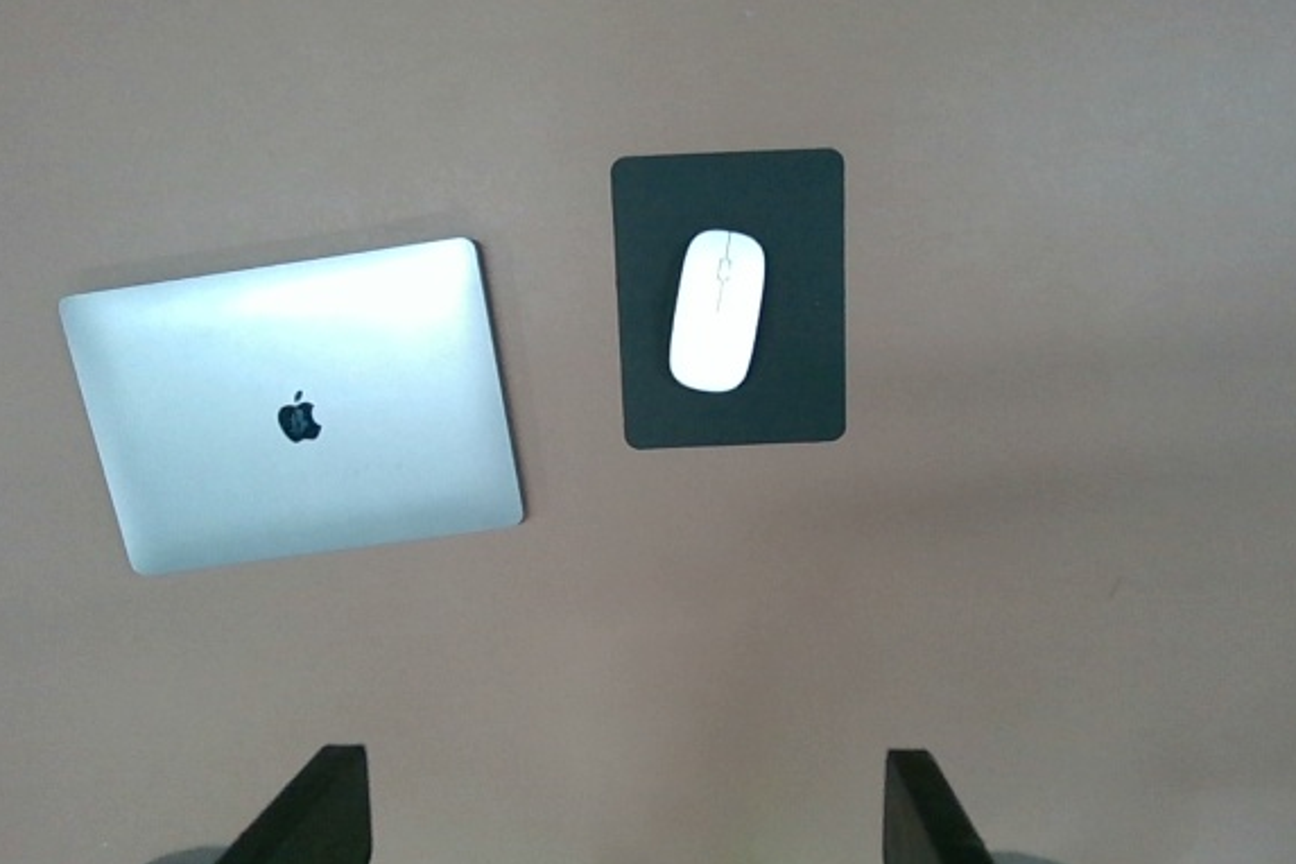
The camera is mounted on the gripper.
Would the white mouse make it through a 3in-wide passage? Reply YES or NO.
YES
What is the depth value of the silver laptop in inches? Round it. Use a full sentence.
The z-distance from the camera to the silver laptop is 25in.
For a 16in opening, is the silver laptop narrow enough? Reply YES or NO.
YES
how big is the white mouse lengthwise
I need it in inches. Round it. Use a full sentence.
A ruler laid along the white mouse would read about 4in.
